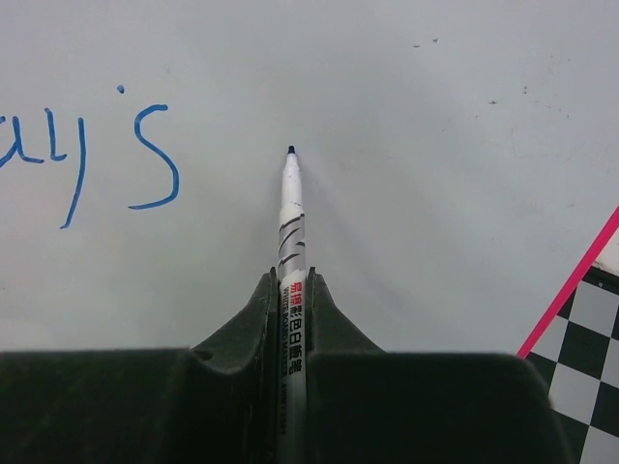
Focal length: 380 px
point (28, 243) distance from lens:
20.5 centimeters.
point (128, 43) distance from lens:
14.6 centimeters.
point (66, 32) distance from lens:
14.5 centimeters.
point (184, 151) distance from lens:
16.9 centimeters.
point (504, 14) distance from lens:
13.4 centimeters.
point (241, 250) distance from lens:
19.8 centimeters.
